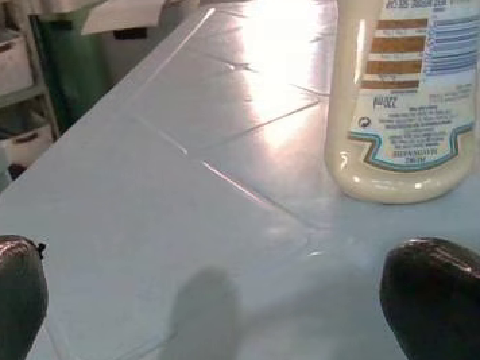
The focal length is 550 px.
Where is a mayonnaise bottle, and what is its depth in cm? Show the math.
Pixel: (410, 61)
Opposite edges: (335, 53), (479, 59)
Size in pixels = √((479 - 335)² + (59 - 53)²) = 144 px
Actual size ≈ 5.3 cm
Distance from the camera = focal length × actual size / size in pixels = 550 × 5.3 / 144 = 20.2 cm
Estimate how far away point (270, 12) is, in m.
0.623
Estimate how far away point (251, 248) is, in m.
0.220
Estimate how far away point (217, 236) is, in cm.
23.2
